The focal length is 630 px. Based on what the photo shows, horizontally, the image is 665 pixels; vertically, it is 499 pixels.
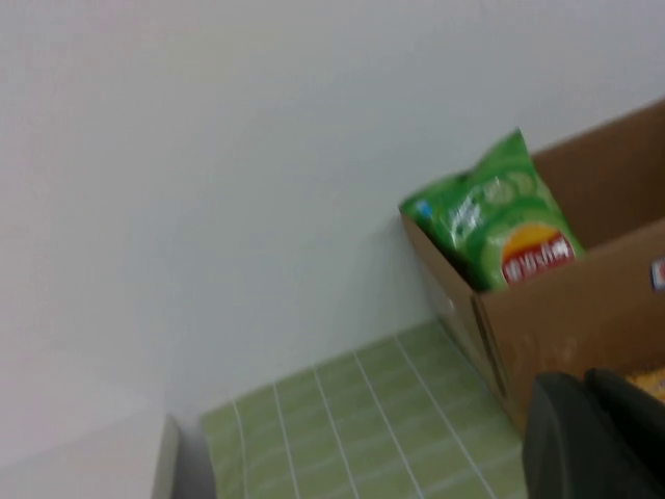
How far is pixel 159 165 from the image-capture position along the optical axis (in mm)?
591

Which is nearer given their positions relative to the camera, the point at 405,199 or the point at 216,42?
the point at 216,42

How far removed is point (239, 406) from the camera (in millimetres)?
701

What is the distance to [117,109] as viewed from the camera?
1.857 ft

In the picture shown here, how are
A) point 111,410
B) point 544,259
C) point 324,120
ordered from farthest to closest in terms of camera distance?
point 111,410 > point 324,120 > point 544,259

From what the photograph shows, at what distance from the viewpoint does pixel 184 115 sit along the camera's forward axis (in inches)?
22.70

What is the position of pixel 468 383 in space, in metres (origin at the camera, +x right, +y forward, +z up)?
(0.132, 0.599, -0.118)

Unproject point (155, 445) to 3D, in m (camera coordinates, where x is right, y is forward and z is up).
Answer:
(-0.180, 0.655, -0.193)

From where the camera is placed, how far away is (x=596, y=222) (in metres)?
0.679

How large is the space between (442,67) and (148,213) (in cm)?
31.4

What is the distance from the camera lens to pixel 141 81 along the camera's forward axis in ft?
1.835

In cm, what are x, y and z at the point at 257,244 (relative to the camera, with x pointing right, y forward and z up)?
(-7.4, 63.9, 1.5)

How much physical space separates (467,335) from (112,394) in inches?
15.35

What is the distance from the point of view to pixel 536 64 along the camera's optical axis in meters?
0.615

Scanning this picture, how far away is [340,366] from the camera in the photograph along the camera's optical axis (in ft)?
2.284

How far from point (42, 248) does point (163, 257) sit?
0.112m

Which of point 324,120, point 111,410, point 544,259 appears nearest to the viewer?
point 544,259

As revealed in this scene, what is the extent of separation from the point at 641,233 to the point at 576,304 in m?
0.065

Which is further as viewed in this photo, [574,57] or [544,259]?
[574,57]

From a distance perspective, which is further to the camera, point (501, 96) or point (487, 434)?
point (501, 96)

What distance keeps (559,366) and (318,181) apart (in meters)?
0.284

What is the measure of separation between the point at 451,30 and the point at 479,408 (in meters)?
0.347

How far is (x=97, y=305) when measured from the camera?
2.091ft
